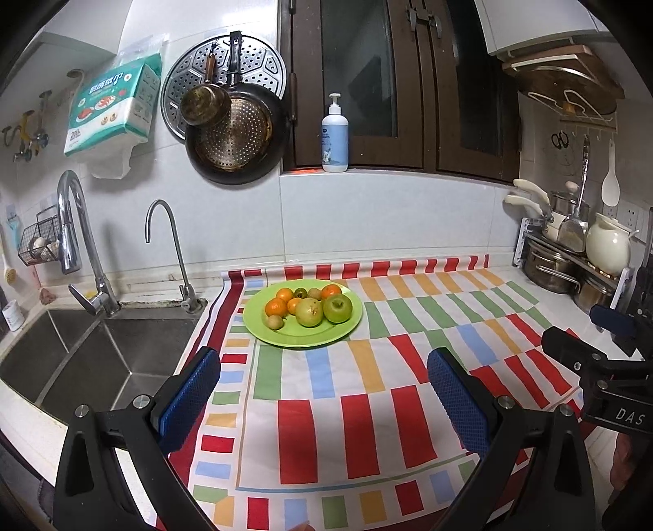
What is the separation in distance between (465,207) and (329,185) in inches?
14.81

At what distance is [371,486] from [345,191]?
53.8 cm

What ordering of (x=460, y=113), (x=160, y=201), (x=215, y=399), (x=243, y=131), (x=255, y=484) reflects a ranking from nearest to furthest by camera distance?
(x=255, y=484)
(x=215, y=399)
(x=160, y=201)
(x=243, y=131)
(x=460, y=113)

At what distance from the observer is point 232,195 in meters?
0.515

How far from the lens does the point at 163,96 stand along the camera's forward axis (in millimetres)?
372

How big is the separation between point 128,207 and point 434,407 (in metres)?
0.762

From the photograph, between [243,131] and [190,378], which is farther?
[243,131]

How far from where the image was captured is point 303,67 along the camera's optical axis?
1.474 ft

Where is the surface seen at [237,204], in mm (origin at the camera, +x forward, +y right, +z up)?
(525, -194, 166)

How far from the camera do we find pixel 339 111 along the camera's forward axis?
0.471 meters

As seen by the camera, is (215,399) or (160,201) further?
(160,201)

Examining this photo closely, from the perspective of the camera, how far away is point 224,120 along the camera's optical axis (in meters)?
0.397

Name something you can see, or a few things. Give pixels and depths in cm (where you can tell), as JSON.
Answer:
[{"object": "lime green plate", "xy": [345, 327], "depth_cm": 41.3}, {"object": "soap bottle", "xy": [334, 135], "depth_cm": 48.6}, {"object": "yellowish pear-like fruit", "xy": [309, 313], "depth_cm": 41.4}, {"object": "green apple", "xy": [337, 309], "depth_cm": 41.2}, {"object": "cream kettle", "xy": [608, 245]}, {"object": "steel double sink", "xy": [81, 360]}]

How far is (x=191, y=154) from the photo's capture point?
43.2 centimetres

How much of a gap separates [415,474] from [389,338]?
24.0 centimetres

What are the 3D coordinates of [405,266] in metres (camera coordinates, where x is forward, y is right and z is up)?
(0.609, 0.205, 0.030)

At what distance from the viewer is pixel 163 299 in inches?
21.19

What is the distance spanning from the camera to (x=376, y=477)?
19.5 cm
